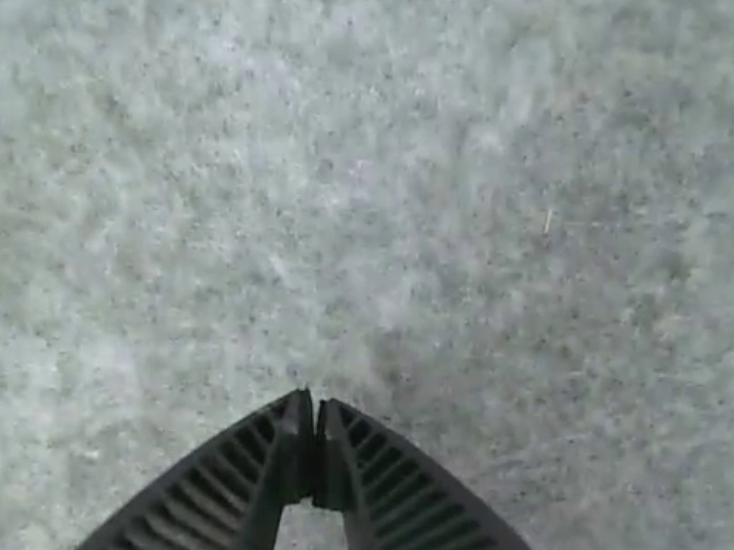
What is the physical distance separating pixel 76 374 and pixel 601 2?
0.13 meters

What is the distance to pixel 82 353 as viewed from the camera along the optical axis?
0.455 ft

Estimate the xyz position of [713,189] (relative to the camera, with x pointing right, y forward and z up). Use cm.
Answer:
(7.1, 14.4, 1.7)

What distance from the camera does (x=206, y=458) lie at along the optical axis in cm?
10.5

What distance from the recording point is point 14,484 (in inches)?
5.31

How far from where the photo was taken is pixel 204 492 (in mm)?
100

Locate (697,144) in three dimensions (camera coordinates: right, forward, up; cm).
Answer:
(6.8, 14.6, 2.7)

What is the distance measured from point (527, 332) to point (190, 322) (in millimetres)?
68

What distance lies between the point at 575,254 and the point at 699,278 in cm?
2.5

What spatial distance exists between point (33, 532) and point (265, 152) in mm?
88

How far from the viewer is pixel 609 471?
0.14m

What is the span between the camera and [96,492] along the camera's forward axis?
135 mm

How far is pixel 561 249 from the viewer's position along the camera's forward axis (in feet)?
0.47

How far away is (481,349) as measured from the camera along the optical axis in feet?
0.46

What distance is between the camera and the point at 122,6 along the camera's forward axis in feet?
0.49

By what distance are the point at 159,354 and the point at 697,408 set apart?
10.7 cm

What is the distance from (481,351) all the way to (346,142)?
0.05 m

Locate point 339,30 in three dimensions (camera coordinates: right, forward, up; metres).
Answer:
(-0.006, 0.150, 0.052)
